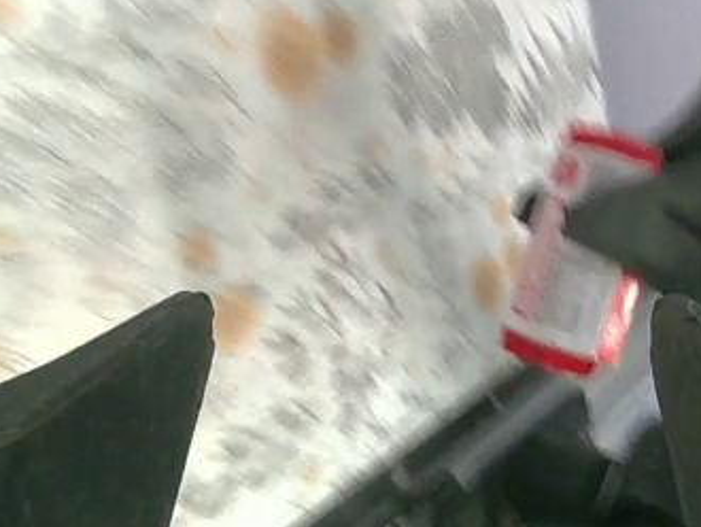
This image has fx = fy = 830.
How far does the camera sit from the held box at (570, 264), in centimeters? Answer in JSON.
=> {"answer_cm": 27}
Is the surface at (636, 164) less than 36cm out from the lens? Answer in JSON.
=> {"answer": true}
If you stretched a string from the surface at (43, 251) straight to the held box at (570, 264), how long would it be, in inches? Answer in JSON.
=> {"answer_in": 8}
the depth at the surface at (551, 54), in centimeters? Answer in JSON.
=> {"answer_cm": 64}
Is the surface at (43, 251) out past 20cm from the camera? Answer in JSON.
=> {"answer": true}
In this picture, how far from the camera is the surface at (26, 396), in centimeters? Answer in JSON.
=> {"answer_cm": 10}
